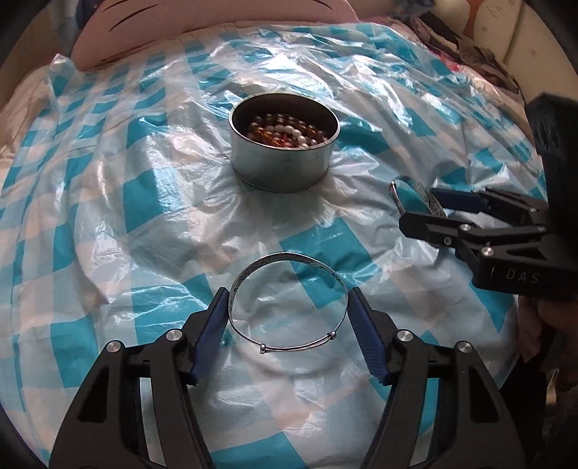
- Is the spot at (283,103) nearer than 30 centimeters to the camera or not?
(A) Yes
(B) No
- A
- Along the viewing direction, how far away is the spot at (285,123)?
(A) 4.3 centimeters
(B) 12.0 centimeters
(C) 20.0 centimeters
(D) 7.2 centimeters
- C
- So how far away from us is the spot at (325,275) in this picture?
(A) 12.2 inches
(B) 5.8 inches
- B
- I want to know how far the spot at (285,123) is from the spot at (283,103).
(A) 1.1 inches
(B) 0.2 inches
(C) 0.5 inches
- A
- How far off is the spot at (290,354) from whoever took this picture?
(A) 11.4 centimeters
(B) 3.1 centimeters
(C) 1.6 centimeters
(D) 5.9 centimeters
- A
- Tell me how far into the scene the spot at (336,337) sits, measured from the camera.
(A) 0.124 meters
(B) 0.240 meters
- A
